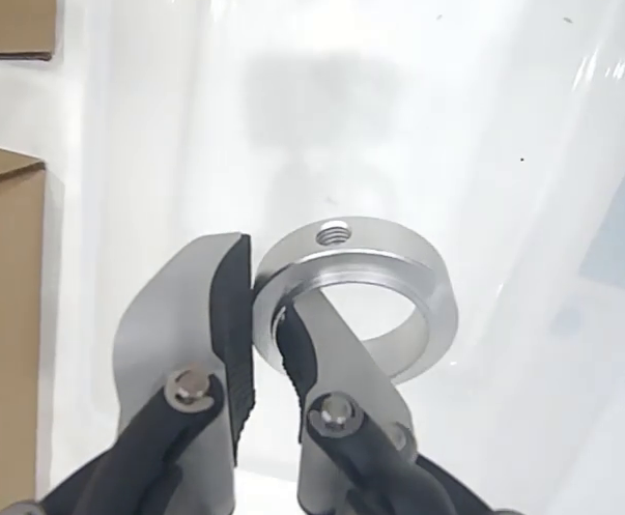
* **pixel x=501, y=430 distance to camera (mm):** 302
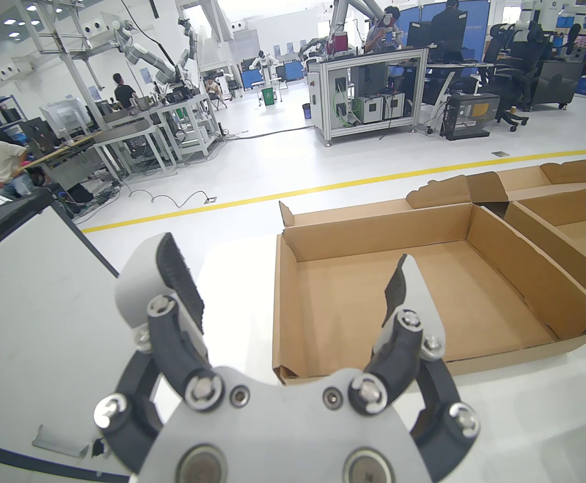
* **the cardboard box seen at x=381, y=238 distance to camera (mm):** 369
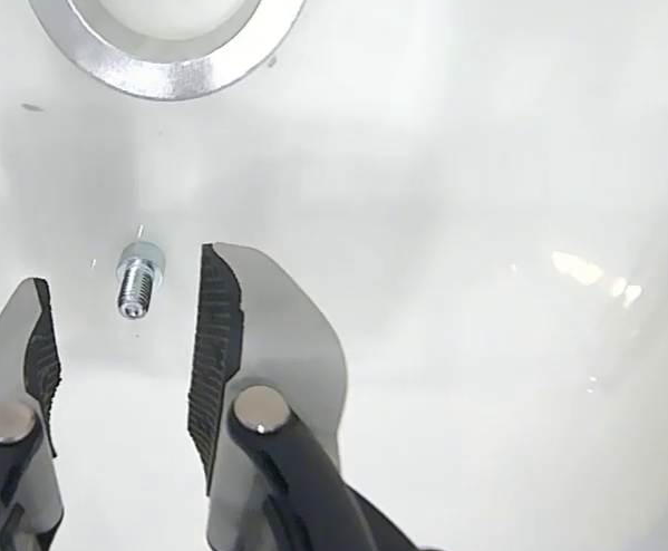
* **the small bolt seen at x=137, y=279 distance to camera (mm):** 130
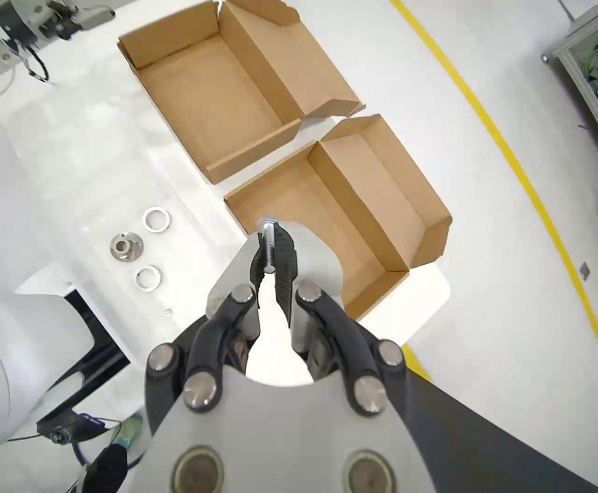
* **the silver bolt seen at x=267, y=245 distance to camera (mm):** 125
